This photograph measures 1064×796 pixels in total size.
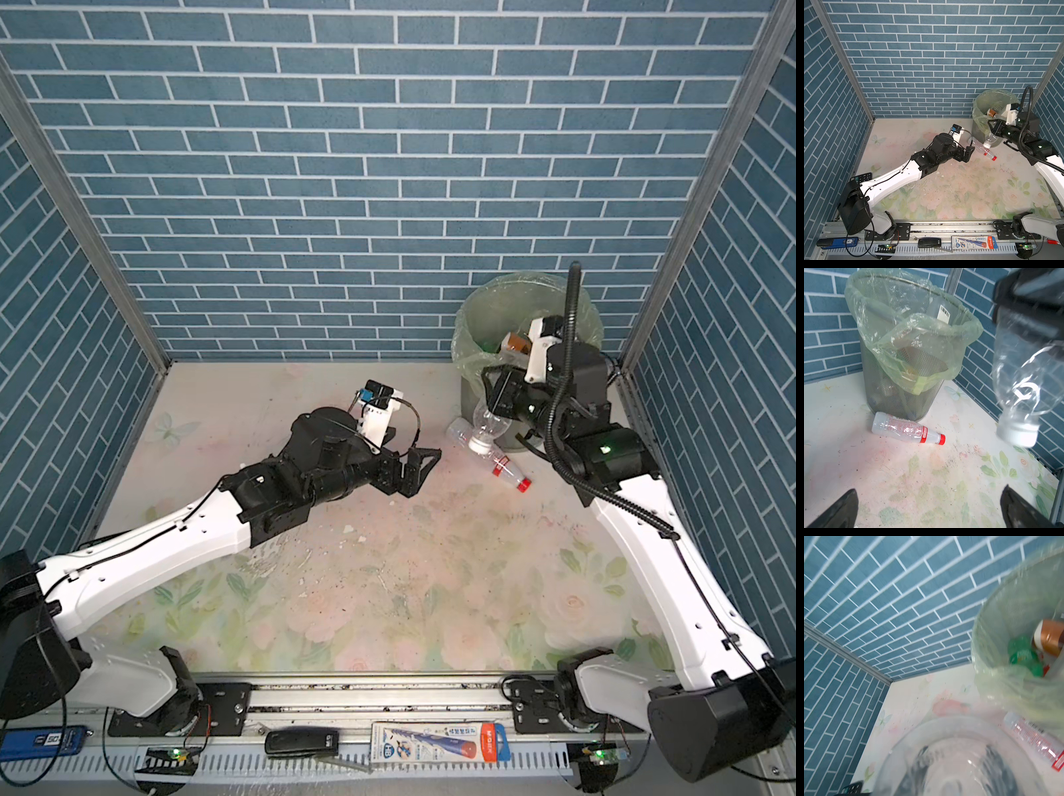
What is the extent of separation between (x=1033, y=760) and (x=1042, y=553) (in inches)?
16.36

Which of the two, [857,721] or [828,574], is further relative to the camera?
[857,721]

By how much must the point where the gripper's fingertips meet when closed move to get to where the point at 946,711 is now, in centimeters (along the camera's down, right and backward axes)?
(11.3, 4.0, -46.9)

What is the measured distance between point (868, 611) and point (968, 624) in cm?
36.9

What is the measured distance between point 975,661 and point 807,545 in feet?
1.76

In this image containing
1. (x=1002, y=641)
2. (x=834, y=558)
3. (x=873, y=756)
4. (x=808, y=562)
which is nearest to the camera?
(x=1002, y=641)

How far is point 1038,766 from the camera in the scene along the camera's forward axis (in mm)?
300

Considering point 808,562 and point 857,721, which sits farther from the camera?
point 857,721

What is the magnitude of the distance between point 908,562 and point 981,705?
451 mm

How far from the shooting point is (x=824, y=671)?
75.6 cm

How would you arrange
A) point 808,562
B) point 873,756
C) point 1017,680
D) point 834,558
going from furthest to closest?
point 873,756
point 808,562
point 834,558
point 1017,680

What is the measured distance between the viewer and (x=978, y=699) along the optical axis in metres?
0.50

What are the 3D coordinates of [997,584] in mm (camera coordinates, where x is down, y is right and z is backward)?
(-208, 175, -386)

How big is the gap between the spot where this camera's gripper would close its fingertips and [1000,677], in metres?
0.12

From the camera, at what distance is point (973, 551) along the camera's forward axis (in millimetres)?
348

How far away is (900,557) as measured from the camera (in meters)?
0.41

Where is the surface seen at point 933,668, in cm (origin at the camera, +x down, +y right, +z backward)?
(1.4, 0.3, -78.4)

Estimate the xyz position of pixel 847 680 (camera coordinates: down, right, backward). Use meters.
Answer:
(0.073, -0.426, -0.819)

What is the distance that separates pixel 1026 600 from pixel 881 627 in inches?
20.93

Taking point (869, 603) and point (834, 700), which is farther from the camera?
point (834, 700)

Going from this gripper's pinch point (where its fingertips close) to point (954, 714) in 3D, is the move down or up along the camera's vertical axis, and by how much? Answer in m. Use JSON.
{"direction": "down", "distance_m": 0.114}

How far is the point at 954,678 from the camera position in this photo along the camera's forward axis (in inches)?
24.89

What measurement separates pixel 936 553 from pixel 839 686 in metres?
0.71

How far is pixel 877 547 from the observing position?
0.41 metres

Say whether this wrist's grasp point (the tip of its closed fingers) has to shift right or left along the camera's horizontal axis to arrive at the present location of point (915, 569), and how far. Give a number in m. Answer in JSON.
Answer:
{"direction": "left", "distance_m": 0.060}

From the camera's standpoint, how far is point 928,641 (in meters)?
0.63

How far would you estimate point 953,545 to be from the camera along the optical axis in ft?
1.15
